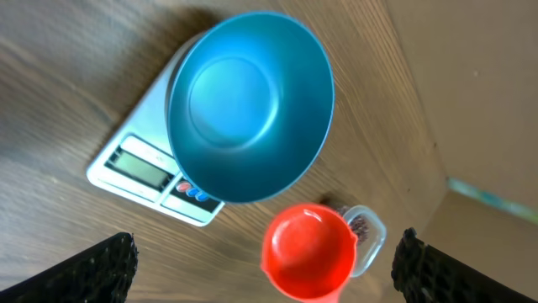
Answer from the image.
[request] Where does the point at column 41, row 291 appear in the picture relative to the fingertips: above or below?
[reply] below
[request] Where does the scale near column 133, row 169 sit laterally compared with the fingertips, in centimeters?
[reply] 14 left
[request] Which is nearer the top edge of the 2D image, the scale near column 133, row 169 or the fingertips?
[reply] the scale near column 133, row 169
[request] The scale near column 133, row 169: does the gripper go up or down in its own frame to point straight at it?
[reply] down
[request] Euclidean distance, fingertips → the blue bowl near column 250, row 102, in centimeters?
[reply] 22
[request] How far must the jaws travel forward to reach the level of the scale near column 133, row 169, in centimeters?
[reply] 16
